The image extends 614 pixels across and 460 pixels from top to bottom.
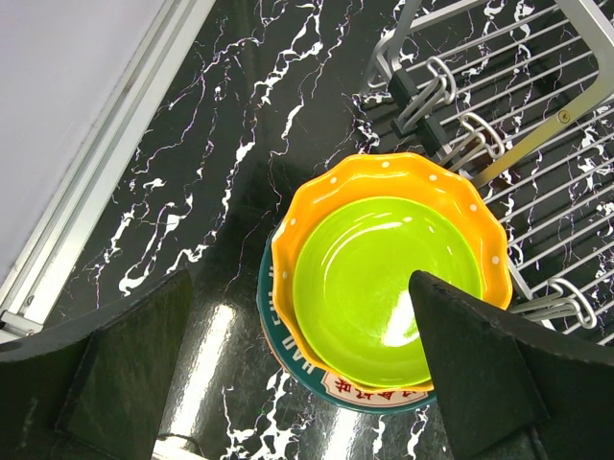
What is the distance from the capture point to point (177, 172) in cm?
40.7

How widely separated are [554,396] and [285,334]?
0.823 feet

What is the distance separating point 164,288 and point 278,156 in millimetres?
316

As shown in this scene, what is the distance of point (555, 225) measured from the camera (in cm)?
41.6

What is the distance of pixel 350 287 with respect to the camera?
0.29 meters

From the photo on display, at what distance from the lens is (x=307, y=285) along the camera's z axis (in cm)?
29.5

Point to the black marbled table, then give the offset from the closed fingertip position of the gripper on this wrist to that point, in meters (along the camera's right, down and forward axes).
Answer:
[249, 125], offset (-0.065, -0.143, 0.276)

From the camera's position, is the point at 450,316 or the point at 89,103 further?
the point at 89,103

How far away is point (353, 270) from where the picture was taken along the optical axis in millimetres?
298

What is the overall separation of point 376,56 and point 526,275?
0.919ft

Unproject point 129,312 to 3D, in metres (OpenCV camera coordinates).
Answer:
(-0.046, 0.021, 0.097)

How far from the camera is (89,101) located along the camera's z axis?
43.3cm

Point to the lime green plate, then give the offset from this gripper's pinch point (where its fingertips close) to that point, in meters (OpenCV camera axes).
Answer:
(379,278), offset (0.058, 0.016, 0.148)

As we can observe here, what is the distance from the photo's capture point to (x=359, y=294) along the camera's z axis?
0.967 ft

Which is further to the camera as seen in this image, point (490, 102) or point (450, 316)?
point (490, 102)

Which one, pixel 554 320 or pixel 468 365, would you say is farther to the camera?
pixel 554 320

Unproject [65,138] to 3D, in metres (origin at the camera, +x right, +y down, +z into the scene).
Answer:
(-0.276, -0.108, 0.421)

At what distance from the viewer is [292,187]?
1.341ft

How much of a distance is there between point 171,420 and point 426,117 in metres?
0.37
